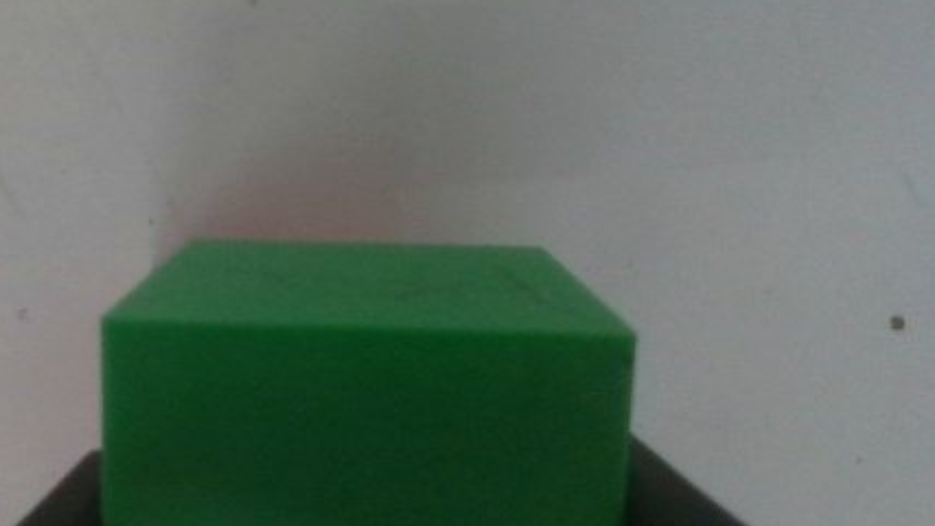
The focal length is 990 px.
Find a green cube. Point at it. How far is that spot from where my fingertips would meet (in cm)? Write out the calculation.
Where the fingertips would meet: at (355, 521), depth ≈ 11.9 cm
Green cube: at (371, 391), depth ≈ 10.1 cm
Forward = object depth − fingertip depth = 10.1 − 11.9 = -1.8 cm
Right of the fingertips ≈ 0.1 cm
Down from the fingertips ≈ -1.8 cm
Distance = √(forward² + right² + down²) = √((-1.8)² + 0.1² + (-1.8)²) = 2.5 cm
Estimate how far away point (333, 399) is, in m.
0.101
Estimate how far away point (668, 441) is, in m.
0.206
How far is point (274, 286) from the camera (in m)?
0.128
